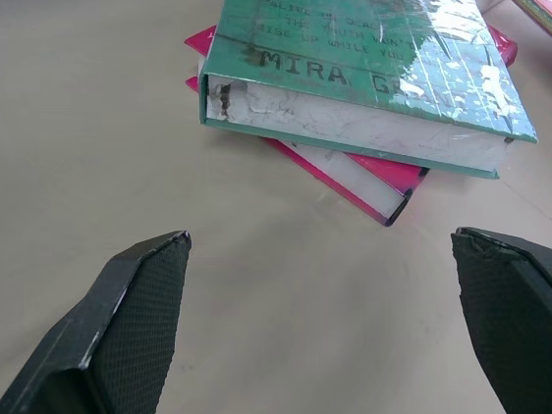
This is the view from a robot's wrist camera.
The depth at the book located at column 355, row 49 is 19.0cm.
Relative to the camera, the surface at column 511, row 94 sits at a depth of 19.7cm.
In camera coordinates, the surface at column 417, row 234 has a depth of 18.4cm.
The surface at column 461, row 59 and the surface at column 511, row 94 sit about 3.3cm from each other.
In the real scene, the book located at column 355, row 49 and the surface at column 171, row 248 are separated by 14.8cm, point to point.
